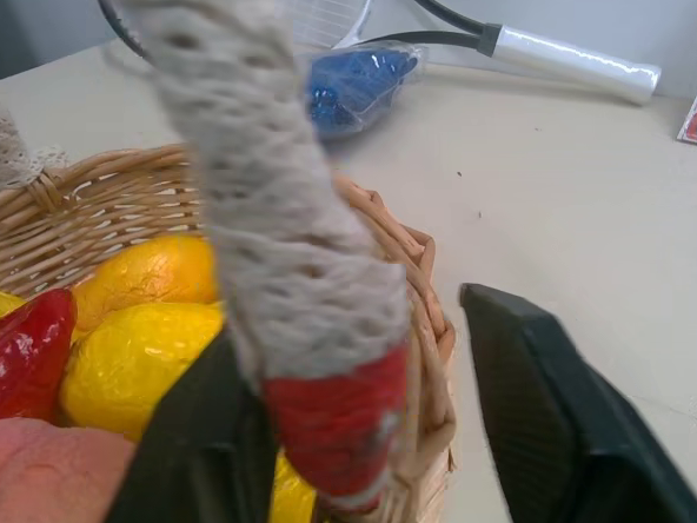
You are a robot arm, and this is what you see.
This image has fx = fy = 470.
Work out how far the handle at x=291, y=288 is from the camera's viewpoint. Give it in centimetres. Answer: Looks like 6.0 centimetres.
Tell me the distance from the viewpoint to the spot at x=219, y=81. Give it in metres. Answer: 0.060 metres or so.
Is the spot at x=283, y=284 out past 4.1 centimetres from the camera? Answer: Yes
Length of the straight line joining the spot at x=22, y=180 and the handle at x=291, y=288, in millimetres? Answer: Estimated: 194 millimetres.
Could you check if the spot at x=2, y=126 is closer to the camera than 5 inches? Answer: No
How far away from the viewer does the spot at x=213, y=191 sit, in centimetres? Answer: Somewhere near 6.2 centimetres.
